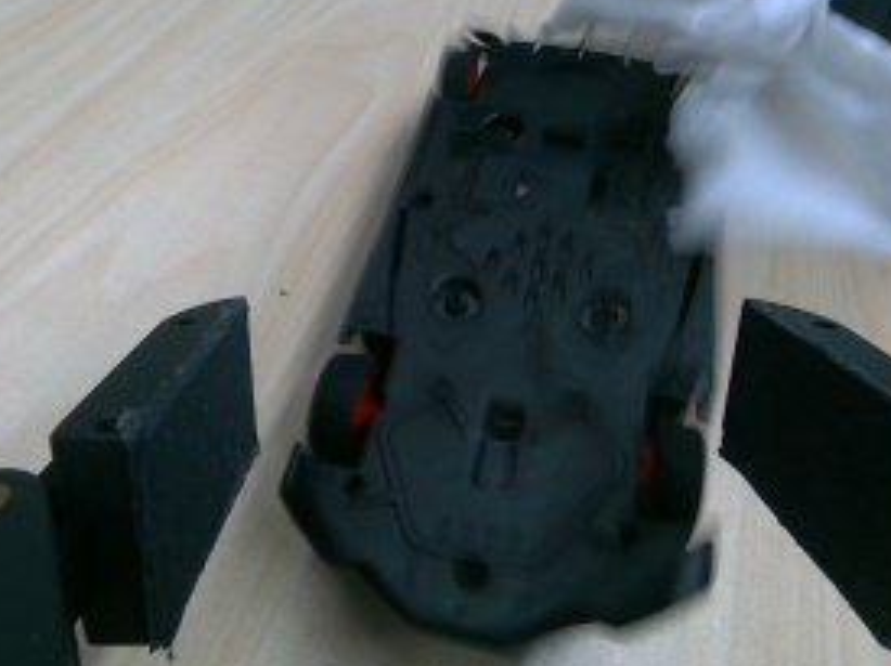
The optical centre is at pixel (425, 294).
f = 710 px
1. With the camera at the origin and axes x forward, y left, z up, what are the coordinates of the black plastic toy car in m?
(0.100, -0.009, -0.027)
2. Estimate the camera-relative 3D coordinates of the wipe. Units: m. Axes: x forward, y left, z up.
(0.130, -0.076, 0.033)
